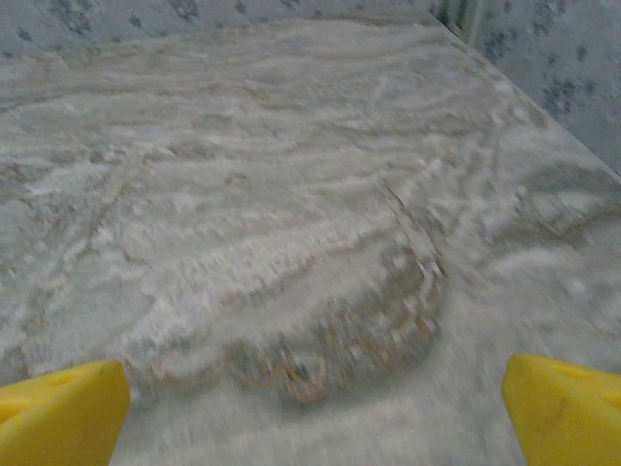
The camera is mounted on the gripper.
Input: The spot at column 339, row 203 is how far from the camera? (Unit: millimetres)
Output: About 232 mm from the camera.
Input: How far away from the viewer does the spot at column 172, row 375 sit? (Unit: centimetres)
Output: Depth: 16.8 cm.
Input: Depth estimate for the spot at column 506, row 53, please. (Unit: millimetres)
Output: The spot at column 506, row 53 sits about 397 mm away.
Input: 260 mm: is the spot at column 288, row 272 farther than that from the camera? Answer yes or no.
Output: No.
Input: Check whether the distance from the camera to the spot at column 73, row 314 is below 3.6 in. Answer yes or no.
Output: No.
